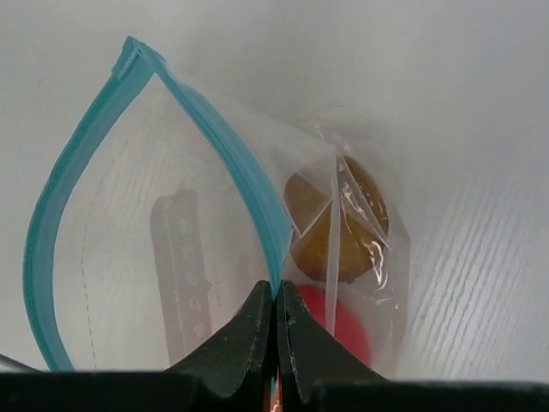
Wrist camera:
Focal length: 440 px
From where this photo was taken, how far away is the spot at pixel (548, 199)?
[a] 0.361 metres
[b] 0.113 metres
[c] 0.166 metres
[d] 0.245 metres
[d]
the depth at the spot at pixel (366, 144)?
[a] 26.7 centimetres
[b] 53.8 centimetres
[a]
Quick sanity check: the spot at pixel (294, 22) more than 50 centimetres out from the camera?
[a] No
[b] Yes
[a]
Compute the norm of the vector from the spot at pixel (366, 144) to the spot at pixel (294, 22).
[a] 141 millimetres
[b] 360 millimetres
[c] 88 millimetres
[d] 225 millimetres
[c]
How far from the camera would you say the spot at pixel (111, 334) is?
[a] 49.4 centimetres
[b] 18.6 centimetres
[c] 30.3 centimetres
[c]
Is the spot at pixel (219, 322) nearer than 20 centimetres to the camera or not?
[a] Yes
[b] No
[b]
